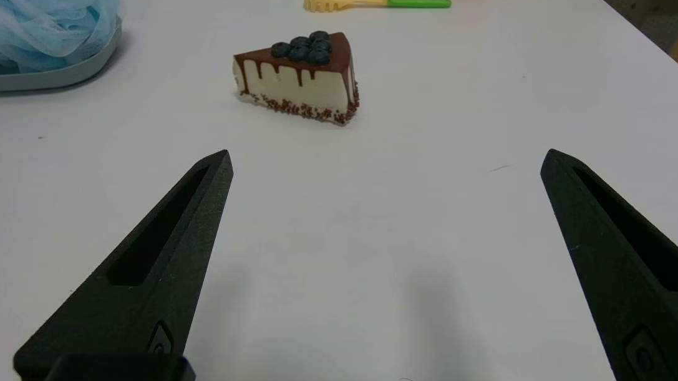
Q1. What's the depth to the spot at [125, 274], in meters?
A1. 0.083

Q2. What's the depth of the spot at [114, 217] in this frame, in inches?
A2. 9.9

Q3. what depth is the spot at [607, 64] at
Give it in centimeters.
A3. 36.9

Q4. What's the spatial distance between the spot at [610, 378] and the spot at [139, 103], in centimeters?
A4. 36.9

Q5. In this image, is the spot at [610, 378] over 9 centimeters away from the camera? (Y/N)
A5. Y

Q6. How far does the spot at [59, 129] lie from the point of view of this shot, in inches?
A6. 12.6

